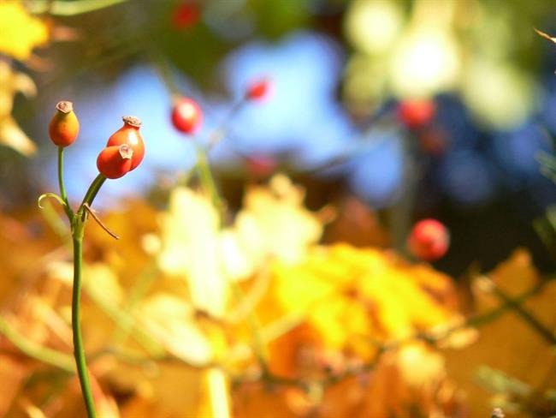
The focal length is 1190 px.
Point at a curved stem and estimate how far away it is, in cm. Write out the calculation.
Pixel: (62, 186)
Edge pixels: (58, 146), (70, 221)
Size in the image = √((70 - 58)² + (221 - 146)²) = 76 px
Real size ≈ 2.0 cm
Distance from the camera = focal length · real size / size in the image = 1190 · 2.0 / 76 = 31.3 cm
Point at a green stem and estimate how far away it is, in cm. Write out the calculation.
Pixel: (209, 181)
Edge pixels: (196, 143), (222, 221)
Size in the image = √((222 - 196)² + (221 - 143)²) = 82 px
Real size ≈ 3.3 cm
Distance from the camera = focal length · real size / size in the image = 1190 · 3.3 / 82 = 47.9 cm
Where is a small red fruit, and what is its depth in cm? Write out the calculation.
Pixel: (130, 139)
Edge pixels: (123, 116), (136, 167)
Size in the image = √((136 - 123)² + (167 - 116)²) = 53 px
Real size ≈ 1.3 cm
Distance from the camera = focal length · real size / size in the image = 1190 · 1.3 / 53 = 29.2 cm
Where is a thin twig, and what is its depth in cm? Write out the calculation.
Pixel: (99, 221)
Edge pixels: (83, 204), (116, 239)
Size in the image = √((116 - 83)² + (239 - 204)²) = 48 px
Real size ≈ 1.2 cm
Distance from the camera = focal length · real size / size in the image = 1190 · 1.2 / 48 = 29.8 cm
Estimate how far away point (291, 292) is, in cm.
53.8
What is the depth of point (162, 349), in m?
0.492
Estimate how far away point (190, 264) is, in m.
0.507
